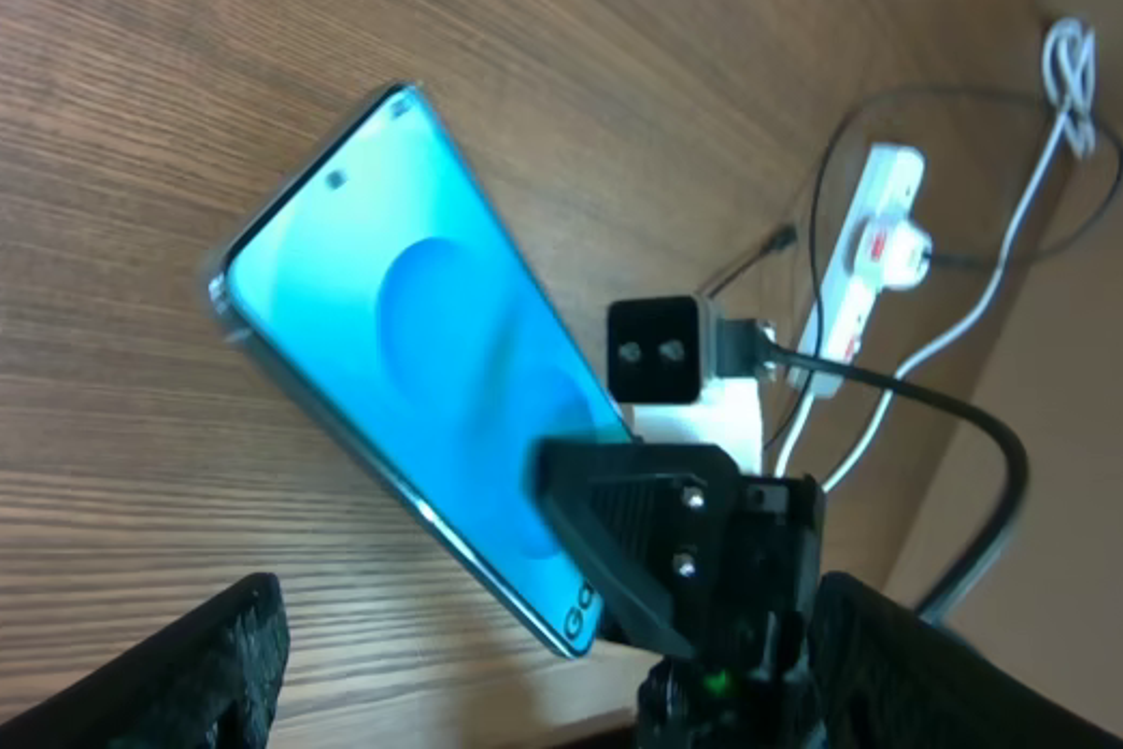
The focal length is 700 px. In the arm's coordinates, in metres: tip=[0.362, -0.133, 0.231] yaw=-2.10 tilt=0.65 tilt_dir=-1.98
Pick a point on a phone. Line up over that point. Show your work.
Phone: at (377, 298)
Going straight down, the gripper lands at: (364, 433)
Gap right in the picture ≈ 0.009 m
Gap up in the picture ≈ 0.025 m
Picture right, in the arm's axes = (cos(yaw), sin(yaw)) = (cos(-2.10), sin(-2.10)) = (-0.505, -0.863)
Picture up, in the arm's axes = (-sin(yaw), cos(yaw)) = (0.863, -0.505)
Move = gap right * picture right + gap up * picture up = 0.009 * (-0.505, -0.863) + 0.025 * (0.863, -0.505) = (0.017, -0.020) m
Target = tip + move = (0.362, -0.133) + (0.017, -0.020) = (0.379, -0.153) m
Length of the move = sqrt(0.017^2 + (-0.020)^2) = 0.026 m
Already lined up (within 0.02 m)? 0.026 >= 0.02, so no
